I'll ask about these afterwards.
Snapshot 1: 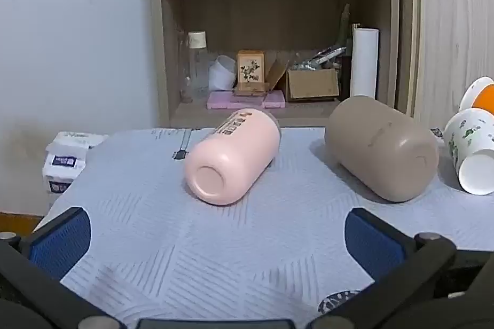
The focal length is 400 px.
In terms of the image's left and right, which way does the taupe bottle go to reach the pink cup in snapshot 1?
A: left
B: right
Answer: A
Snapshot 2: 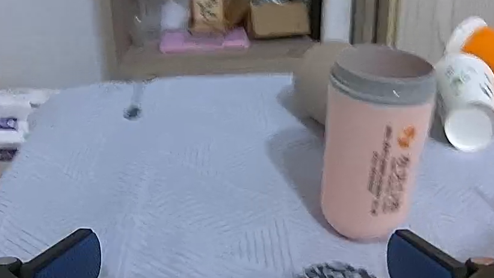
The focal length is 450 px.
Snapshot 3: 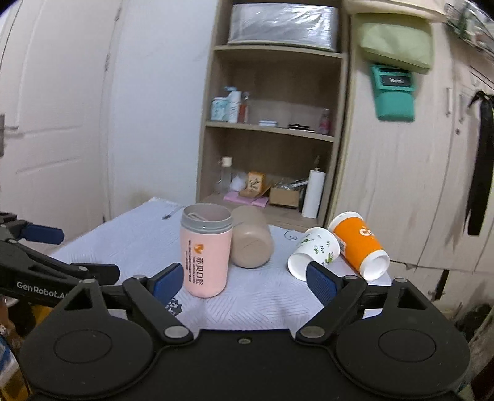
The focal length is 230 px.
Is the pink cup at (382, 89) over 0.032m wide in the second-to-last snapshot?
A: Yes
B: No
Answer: A
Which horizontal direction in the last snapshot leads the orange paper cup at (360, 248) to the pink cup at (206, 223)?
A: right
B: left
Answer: B
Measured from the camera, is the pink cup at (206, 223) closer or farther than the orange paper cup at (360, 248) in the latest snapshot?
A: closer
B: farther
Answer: A
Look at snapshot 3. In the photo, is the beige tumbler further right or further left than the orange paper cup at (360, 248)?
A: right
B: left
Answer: B
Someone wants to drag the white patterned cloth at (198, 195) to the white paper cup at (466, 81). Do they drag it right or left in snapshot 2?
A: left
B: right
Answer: B
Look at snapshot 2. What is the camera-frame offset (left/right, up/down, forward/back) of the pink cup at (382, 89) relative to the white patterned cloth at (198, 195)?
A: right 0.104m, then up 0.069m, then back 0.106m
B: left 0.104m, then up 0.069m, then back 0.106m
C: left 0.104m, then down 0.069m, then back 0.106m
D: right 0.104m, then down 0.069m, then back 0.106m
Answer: A
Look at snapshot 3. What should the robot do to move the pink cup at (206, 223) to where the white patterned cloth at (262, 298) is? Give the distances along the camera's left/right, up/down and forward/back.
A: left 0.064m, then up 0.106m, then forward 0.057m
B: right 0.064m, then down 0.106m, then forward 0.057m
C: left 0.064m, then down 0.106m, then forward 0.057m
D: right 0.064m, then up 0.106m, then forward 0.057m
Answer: B
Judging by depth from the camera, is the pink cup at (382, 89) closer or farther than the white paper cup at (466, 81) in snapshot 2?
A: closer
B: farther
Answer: A
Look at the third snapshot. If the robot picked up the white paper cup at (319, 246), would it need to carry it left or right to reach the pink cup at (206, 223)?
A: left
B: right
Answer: A
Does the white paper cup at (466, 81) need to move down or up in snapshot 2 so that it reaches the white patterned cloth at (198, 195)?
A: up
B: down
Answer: B
